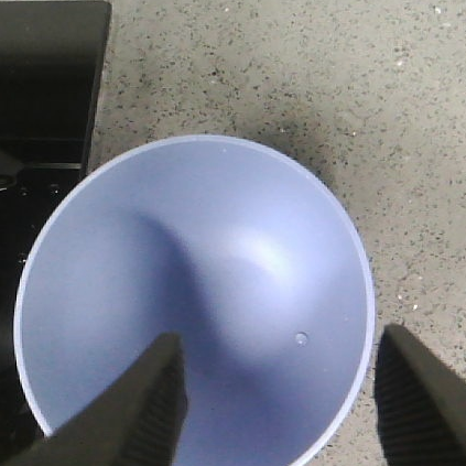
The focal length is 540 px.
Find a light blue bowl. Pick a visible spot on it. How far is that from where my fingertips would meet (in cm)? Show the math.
Where the fingertips would meet: pixel (287, 368), depth ≈ 11.7 cm
Light blue bowl: pixel (205, 238), depth ≈ 28.4 cm
Ahead = object depth - fingertip depth = 28.4 - 11.7 = 16.7 cm
Right of the fingertips ≈ -4.2 cm
Down from the fingertips ≈ -2.3 cm
Straight-line distance = √(ahead² + right² + down²) = √(16.7² + (-4.2)² + (-2.3)²) = 17.4 cm
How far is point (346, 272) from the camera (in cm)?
23.4
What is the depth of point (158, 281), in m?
0.283
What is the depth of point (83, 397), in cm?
23.6
